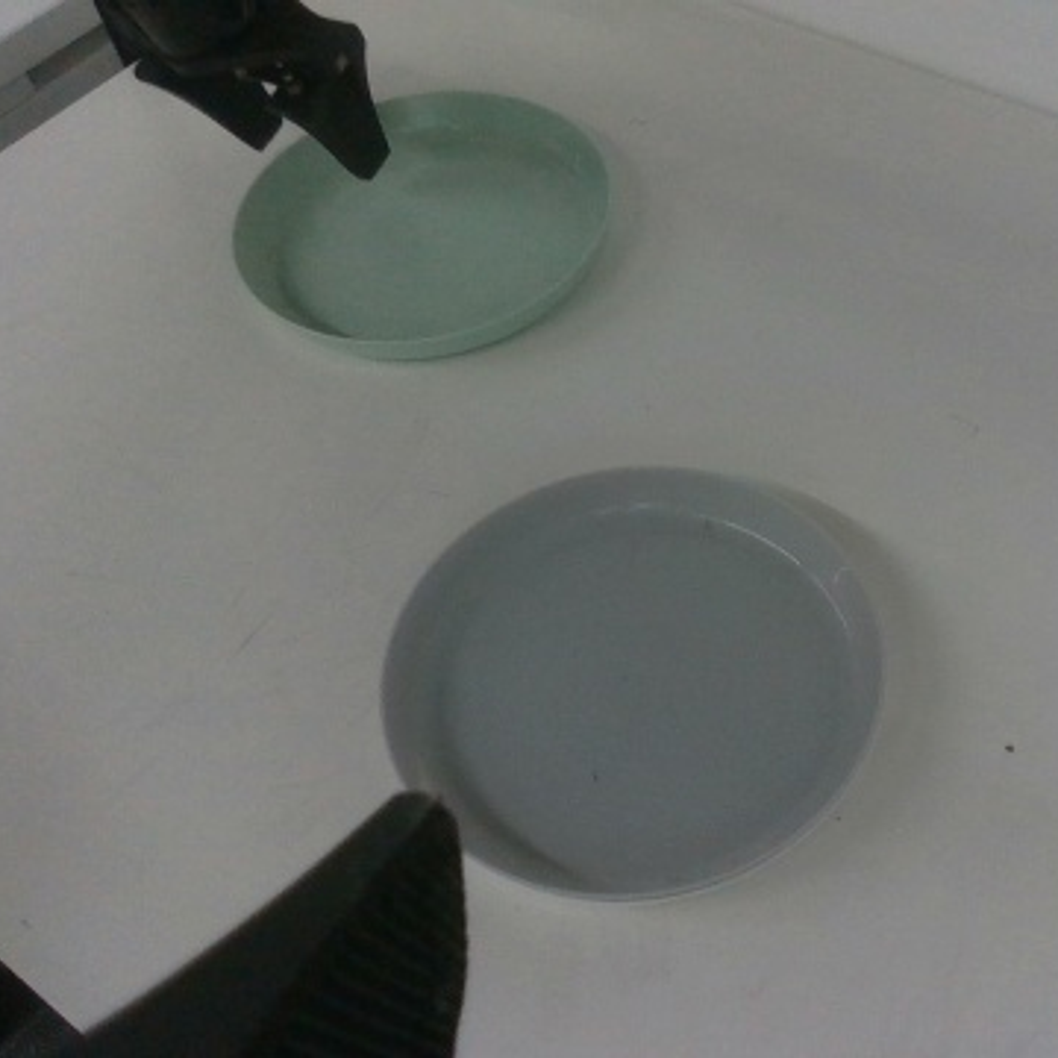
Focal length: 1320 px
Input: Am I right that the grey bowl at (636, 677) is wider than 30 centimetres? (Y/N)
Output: N
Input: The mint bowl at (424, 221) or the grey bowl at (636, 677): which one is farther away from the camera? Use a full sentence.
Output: Of the mint bowl at (424, 221) and the grey bowl at (636, 677), the more distant from the viewpoint is the mint bowl.
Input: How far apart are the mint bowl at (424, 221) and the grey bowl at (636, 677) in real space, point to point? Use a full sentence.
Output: The distance of the mint bowl at (424, 221) from the grey bowl at (636, 677) is about 29 centimetres.
